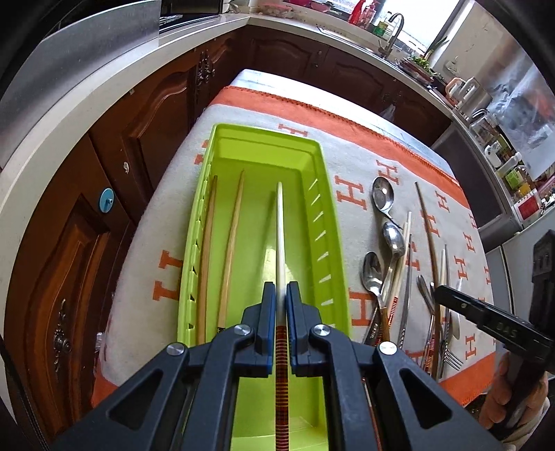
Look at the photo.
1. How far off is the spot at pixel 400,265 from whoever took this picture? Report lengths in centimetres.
About 23.0 centimetres.
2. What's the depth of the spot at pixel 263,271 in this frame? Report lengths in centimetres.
About 18.7 centimetres from the camera.
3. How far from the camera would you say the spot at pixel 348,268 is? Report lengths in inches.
Roughly 8.4 inches.
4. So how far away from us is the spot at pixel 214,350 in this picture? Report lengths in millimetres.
It's roughly 64 millimetres from the lens.
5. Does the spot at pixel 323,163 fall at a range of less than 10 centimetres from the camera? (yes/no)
no
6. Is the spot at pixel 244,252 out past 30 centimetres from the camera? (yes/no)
no
